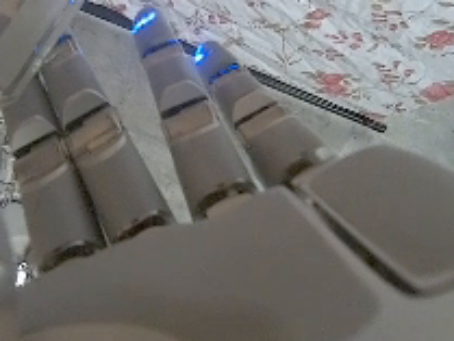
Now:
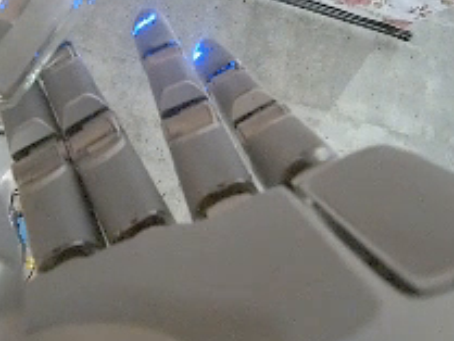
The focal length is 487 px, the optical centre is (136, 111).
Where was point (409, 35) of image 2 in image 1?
[384, 128]
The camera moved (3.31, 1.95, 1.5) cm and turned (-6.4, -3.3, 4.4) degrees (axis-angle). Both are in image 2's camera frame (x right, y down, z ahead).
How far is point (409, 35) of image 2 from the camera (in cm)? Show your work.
In image 1: (384, 128)
Lens distortion: small, but non-square pixels can throw off triangulation
Estimated depth ≈ 109.2 cm
